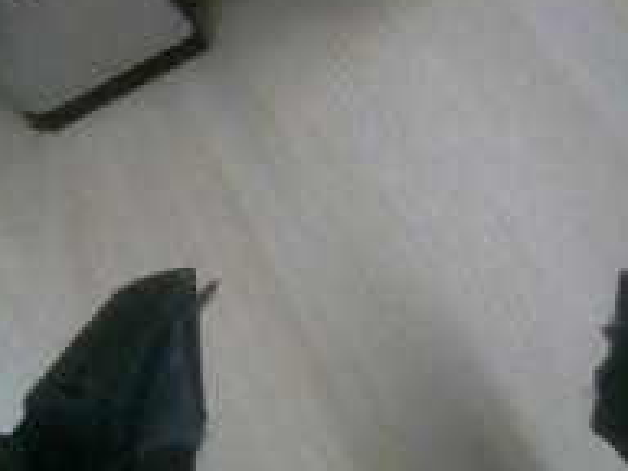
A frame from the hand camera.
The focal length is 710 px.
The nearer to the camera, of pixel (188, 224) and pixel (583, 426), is pixel (583, 426).
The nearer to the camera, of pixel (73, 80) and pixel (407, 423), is pixel (407, 423).
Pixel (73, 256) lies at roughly 17.0 centimeters from the camera.
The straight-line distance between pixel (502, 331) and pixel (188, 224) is 7.5 centimeters.
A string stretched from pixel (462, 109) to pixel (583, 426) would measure 7.6 centimeters.
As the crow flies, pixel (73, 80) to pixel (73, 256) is 4.3 centimeters.
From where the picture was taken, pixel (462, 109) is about 16.8 centimeters away.
